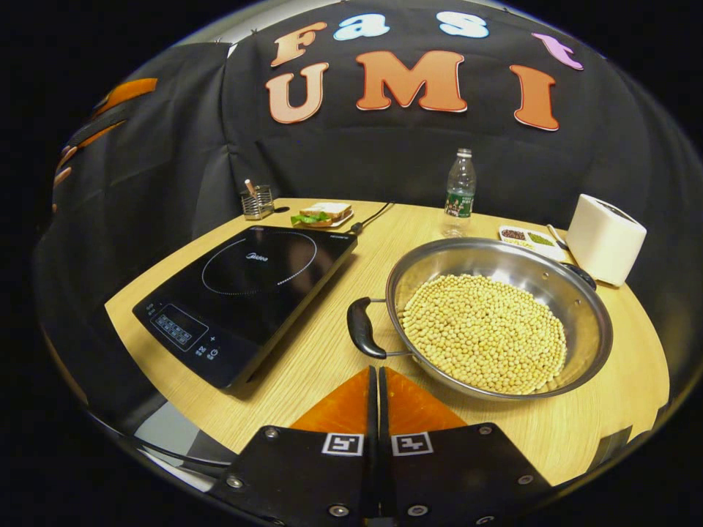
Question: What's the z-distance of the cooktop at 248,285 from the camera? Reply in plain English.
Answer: Maybe 289 millimetres.

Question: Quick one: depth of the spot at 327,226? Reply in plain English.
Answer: 551 millimetres from the camera.

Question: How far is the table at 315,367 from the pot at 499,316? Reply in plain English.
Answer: approx 231 millimetres

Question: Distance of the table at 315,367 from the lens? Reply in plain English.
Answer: Depth: 229 millimetres.

